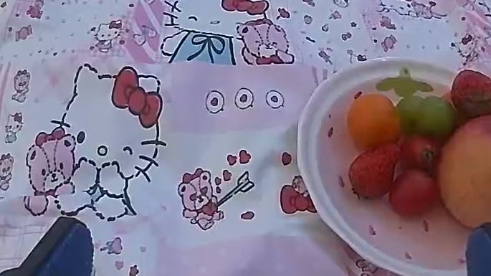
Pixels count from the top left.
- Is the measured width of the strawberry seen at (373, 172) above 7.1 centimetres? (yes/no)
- No.
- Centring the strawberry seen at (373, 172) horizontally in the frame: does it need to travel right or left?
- Left.
